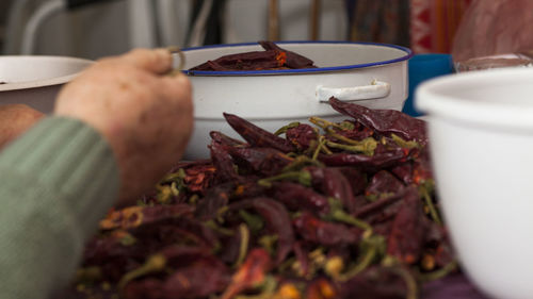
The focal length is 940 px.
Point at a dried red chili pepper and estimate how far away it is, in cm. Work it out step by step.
Position in the image: (384, 120)
Edge pixels: (329, 103), (426, 135)
Apparent size = √((426 − 329)² + (135 − 103)²) = 102 px
Physical size ≈ 12.9 cm
Distance from the camera = focal length × physical size / apparent size = 940 × 12.9 / 102 = 118.9 cm
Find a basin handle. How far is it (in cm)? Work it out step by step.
Position in the image: (354, 92)
Edge pixels: (317, 95), (389, 89)
Apparent size = √((389 − 317)² + (95 − 89)²) = 72 px
Physical size ≈ 9.3 cm
Distance from the camera = focal length × physical size / apparent size = 940 × 9.3 / 72 = 121.4 cm
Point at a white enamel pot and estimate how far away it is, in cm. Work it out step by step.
Position in the image: (294, 86)
Edge pixels: (194, 101), (405, 67)
Apparent size = √((405 − 194)² + (101 − 67)²) = 214 px
Physical size ≈ 27.6 cm
Distance from the camera = focal length × physical size / apparent size = 940 × 27.6 / 214 = 121.2 cm
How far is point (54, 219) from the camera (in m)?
0.867
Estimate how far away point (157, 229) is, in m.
0.971
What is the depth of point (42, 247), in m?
0.865
